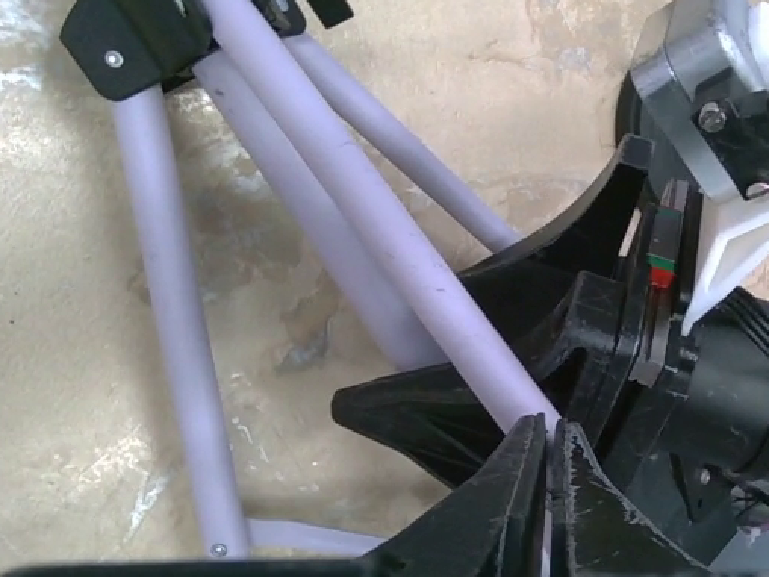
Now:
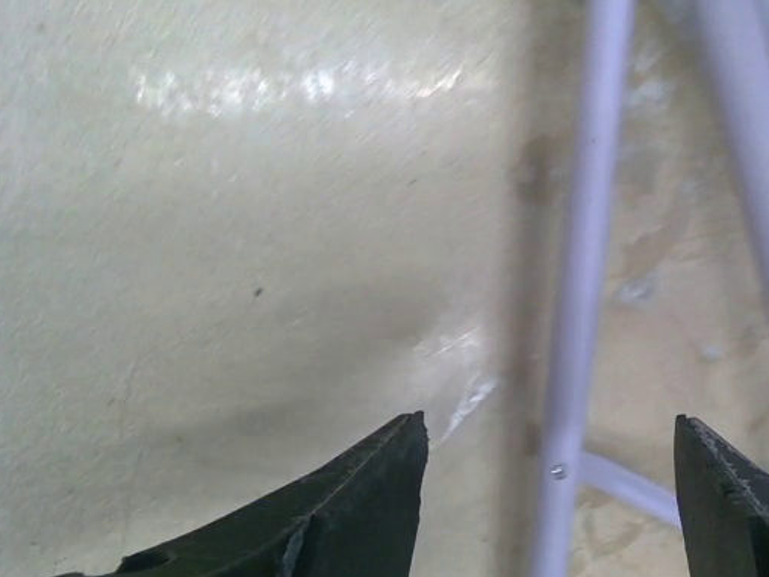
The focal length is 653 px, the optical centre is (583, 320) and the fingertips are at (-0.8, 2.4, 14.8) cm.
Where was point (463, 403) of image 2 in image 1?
[142, 500]
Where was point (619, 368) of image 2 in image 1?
[309, 423]
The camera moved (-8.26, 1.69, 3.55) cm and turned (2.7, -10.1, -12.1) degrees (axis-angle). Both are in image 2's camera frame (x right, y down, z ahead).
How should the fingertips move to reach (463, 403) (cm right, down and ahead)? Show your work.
Same point in image 1: (142, 500)
Lens distortion: small
Corrected for the turn = (142, 500) rotated by (-2.7, 10.1, 12.1) degrees = (262, 437)
Disparity in x = 262 − 463 = -201 px
Pixels from centre = 262 − 583 = -321 px
Depth = (focal length × move right − pixels from centre × move ahead) ÷ disparity = (653 × (-8.26) − (-321) × 3.55) ÷ (-201) = (-5393.78 − (-1139.55)) ÷ (-201) = -4254.23 ÷ (-201) = 21.2 cm
Right of the camera = (x − centre x) × depth ÷ focal length = (463 − 583) × 21.2 ÷ 653 = -3.9 cm
Down from the camera = (y − centre y) × depth ÷ focal length = (403 − 320) × 21.2 ÷ 653 = 2.7 cm
Offset = (right, down, depth) − fingertips = (-3.9, 2.7, 21.2) − (-0.8, 2.4, 14.8) = (-3.1, 0.3, 6.4) cm
If I closed now, would that point be between the fingertips? no
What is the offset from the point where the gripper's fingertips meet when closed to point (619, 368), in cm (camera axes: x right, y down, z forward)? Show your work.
Same point in image 1: (309, 423)
Lens distortion: small
Corrected for the turn = (309, 423) rotated by (-2.7, 10.1, 12.1) degrees = (417, 403)
Disparity in x = 417 − 619 = -202 px
Pixels from centre = 417 − 583 = -166 px
Depth = (focal length × move right − pixels from centre × move ahead) ÷ disparity = (653 × (-8.26) − (-166) × 3.55) ÷ (-202) = (-5393.78 − (-589.3)) ÷ (-202) = -4804.48 ÷ (-202) = 23.8 cm
Right of the camera = (x − centre x) × depth ÷ focal length = (619 − 583) × 23.8 ÷ 653 = 1.3 cm
Down from the camera = (y − centre y) × depth ÷ focal length = (368 − 320) × 23.8 ÷ 653 = 1.7 cm
Offset = (right, down, depth) − fingertips = (1.3, 1.7, 23.8) − (-0.8, 2.4, 14.8) = (2.1, -0.7, 9.0) cm
If I closed now, would that point be between the fingertips? no
